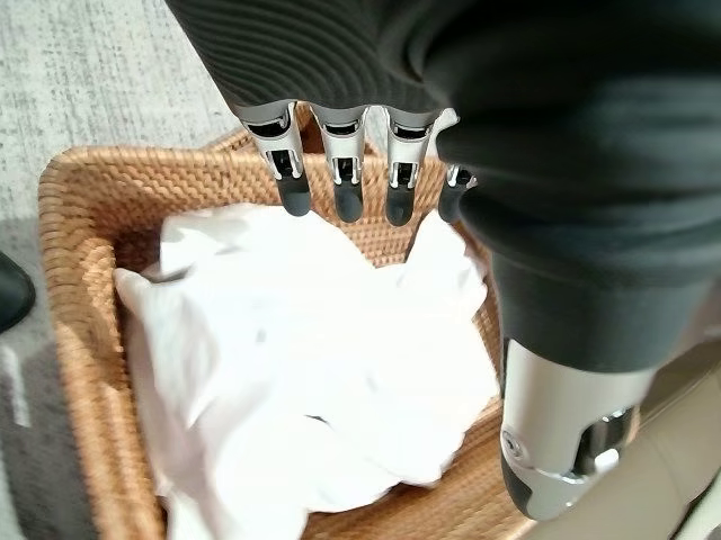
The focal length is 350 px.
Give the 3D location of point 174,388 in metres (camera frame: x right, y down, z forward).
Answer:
(-0.115, 0.058, 0.209)

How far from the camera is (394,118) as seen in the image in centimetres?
13.2

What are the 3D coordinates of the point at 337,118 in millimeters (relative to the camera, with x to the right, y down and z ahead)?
(-11, -64, 130)

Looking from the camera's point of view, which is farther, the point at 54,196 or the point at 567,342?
the point at 54,196

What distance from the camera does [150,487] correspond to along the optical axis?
0.214 meters

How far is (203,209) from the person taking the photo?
254 mm

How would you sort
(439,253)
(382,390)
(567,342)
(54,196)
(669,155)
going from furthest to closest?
(439,253) > (382,390) > (54,196) > (567,342) > (669,155)

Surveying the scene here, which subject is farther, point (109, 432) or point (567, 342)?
point (109, 432)

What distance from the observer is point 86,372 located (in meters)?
0.188

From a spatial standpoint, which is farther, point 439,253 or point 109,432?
point 439,253

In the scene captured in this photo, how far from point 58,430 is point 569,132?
0.442m

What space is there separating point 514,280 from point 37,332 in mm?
426

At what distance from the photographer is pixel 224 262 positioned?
24.2cm

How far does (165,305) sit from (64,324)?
47mm

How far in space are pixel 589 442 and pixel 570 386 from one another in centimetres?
1.9

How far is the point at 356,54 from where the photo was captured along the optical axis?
0.070 m

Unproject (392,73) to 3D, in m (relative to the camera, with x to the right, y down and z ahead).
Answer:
(0.005, -0.044, 0.071)

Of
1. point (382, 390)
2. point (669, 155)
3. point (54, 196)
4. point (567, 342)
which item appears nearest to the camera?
point (669, 155)

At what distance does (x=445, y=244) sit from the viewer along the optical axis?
0.408 meters

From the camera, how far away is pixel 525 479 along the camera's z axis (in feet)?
0.303

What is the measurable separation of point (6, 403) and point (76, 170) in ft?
0.840

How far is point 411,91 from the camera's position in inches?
3.15

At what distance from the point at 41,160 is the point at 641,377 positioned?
49.4cm
